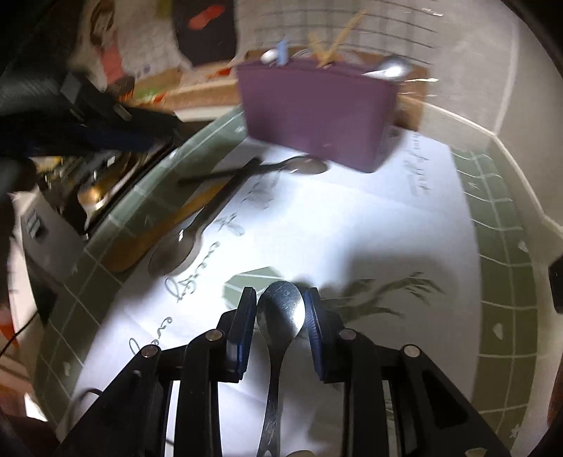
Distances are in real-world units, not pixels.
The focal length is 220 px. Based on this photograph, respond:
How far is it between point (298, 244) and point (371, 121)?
0.429 ft

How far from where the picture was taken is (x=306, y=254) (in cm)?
16.2

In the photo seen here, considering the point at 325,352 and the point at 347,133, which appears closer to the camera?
the point at 325,352

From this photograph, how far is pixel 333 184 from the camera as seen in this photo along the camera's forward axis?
20.5 cm

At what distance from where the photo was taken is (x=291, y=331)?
0.349ft

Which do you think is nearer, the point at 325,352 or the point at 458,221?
the point at 325,352

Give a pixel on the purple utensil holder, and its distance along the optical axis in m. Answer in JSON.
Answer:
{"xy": [317, 115], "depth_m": 0.191}

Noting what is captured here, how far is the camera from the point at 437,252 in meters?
0.151

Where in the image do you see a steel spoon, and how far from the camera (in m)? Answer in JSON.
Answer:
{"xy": [281, 309], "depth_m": 0.113}

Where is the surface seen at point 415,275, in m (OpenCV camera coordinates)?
(0.103, 0.028, 0.142)

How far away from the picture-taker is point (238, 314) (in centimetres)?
9.4

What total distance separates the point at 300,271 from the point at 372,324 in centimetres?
6.3

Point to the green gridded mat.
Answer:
(499, 224)

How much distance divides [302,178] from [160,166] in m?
0.175

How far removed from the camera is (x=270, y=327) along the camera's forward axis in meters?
0.107

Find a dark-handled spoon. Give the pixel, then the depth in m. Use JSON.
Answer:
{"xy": [302, 165], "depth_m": 0.225}

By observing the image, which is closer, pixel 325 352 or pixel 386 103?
pixel 325 352

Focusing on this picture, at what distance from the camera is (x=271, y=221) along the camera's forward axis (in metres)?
0.183

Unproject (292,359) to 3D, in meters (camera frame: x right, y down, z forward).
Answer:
(0.007, 0.074, 0.118)

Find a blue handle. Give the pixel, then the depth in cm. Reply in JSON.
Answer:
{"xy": [282, 52], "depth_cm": 20.2}

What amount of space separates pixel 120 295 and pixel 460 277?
0.963 ft

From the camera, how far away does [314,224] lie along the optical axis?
0.177 metres

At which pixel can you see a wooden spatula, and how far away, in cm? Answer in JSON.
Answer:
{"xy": [165, 224], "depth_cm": 19.2}
